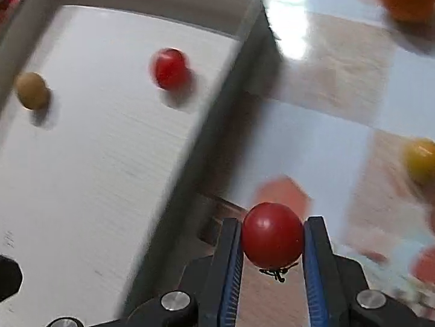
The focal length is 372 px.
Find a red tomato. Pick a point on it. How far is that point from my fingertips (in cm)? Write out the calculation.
Where the fingertips would meet: at (273, 238), depth ≈ 12.9 cm
Red tomato: at (272, 235), depth ≈ 11.0 cm
Forward = object depth - fingertip depth = 11.0 - 12.9 = -1.9 cm
Right of the fingertips ≈ -0.1 cm
Down from the fingertips ≈ -0.7 cm
Straight-line distance = √(forward² + right² + down²) = √((-1.9)² + (-0.1)² + (-0.7)²) = 2.0 cm
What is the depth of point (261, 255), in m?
0.110
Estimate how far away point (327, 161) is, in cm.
19.2
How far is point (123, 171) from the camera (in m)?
0.209
